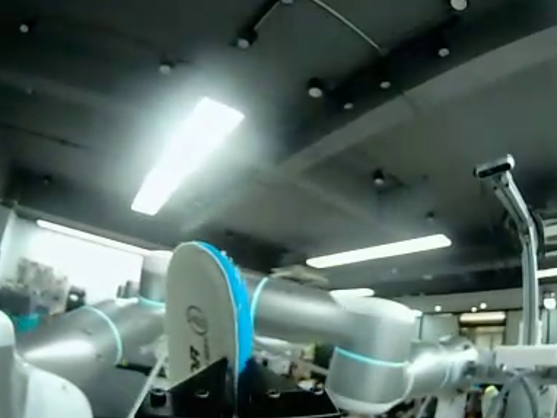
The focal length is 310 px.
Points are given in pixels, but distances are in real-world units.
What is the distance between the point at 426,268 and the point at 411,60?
4075 mm

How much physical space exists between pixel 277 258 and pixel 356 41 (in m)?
4.053

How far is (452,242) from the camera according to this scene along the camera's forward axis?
4402 mm

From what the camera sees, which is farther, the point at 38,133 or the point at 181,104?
the point at 38,133

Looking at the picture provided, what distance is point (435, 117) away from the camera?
2.434 m

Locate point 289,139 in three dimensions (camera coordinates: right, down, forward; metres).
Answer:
(0.112, -0.666, 2.882)

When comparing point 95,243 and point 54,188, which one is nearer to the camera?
point 54,188

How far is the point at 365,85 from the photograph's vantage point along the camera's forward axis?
2.226 m

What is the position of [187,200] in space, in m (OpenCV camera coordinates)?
(-1.285, -0.142, 4.257)

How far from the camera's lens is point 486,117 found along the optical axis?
2228 mm

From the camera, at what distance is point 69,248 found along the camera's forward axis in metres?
4.502

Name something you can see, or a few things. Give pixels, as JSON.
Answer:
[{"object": "insole", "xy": [199, 316]}]

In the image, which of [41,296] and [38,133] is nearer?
[38,133]

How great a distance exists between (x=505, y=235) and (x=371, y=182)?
8.389 ft

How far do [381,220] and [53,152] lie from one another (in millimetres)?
4441

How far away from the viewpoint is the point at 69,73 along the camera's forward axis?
2165 mm

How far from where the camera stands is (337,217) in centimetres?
408.0

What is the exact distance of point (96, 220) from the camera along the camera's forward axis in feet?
14.839
